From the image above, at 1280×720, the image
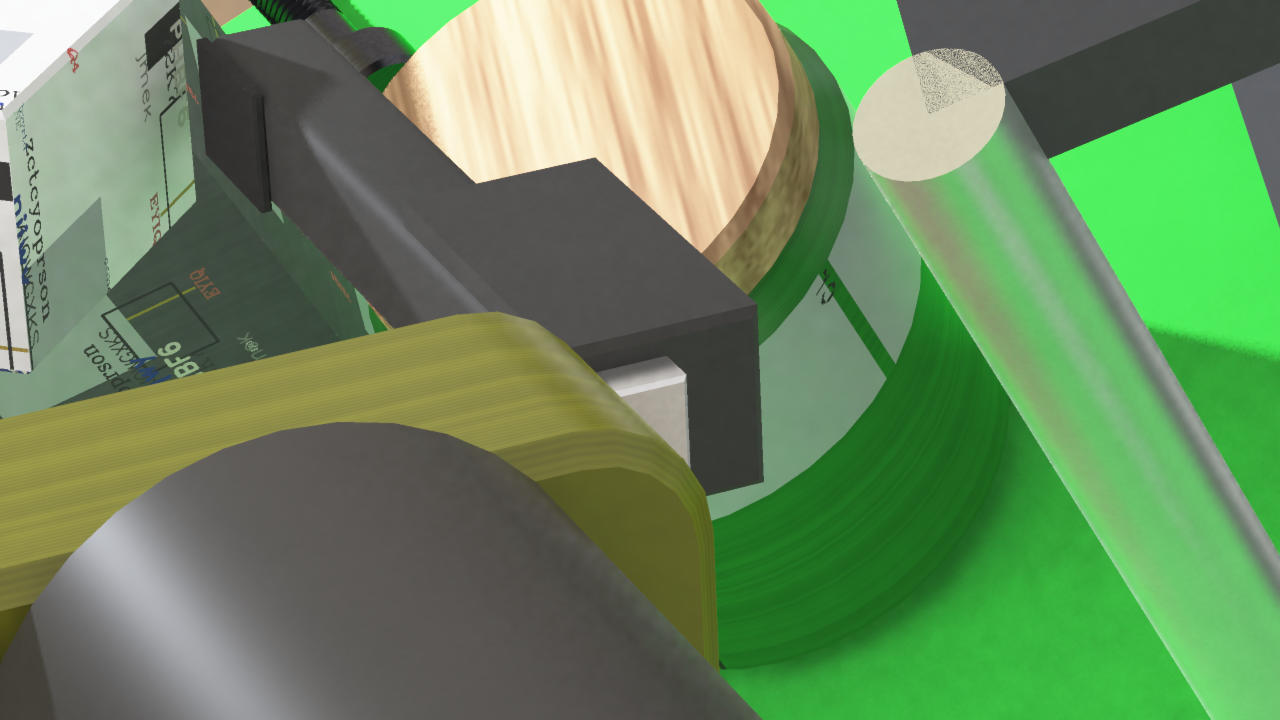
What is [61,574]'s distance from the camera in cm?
51.9

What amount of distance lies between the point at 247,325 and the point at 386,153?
0.35 meters

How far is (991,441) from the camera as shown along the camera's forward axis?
3.192 feet

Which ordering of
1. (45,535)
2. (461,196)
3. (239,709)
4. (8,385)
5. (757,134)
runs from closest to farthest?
(239,709), (45,535), (461,196), (757,134), (8,385)

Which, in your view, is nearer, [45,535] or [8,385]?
[45,535]

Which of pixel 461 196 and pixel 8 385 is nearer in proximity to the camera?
pixel 461 196

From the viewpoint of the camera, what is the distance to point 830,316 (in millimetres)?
922

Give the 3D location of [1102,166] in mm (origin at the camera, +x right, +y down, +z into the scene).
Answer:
(83, -35, 1012)

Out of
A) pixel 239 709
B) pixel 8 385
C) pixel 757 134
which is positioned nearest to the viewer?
pixel 239 709

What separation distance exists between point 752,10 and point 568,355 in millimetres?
367

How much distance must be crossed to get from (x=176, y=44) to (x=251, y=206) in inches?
11.99

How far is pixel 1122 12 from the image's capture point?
0.61 m

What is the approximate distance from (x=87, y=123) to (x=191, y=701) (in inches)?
6.79

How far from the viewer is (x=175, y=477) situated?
519 mm

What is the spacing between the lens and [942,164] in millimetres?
609

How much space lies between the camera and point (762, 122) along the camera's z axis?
0.91m

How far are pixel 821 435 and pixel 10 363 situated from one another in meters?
0.30

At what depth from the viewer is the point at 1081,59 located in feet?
2.01

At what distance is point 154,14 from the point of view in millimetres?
669

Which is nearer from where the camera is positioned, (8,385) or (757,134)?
(757,134)

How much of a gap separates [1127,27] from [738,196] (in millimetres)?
298

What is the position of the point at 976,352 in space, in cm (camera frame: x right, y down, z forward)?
(5.8, -0.1, 97.1)

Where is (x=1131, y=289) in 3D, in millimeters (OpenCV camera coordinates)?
(87, -12, 994)
